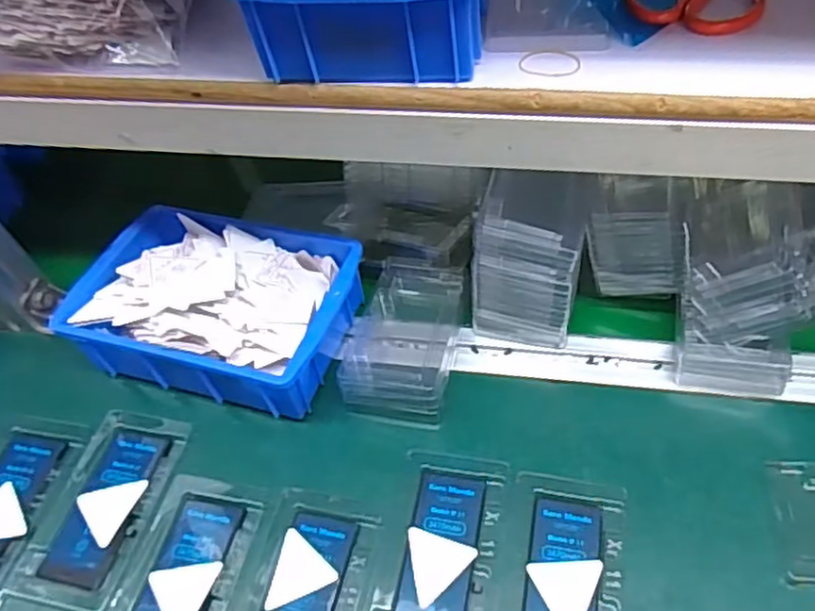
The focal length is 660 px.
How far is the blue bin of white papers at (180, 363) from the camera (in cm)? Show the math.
Endpoints: (84, 272), (344, 338)
Real size ≈ 21.0 cm
Size in pixels = sqrt((344 - 84)^2 + (338 - 272)^2) = 268 px
Depth = focal length * real size / size in pixels = 660 * 21.0 / 268 = 51.7 cm
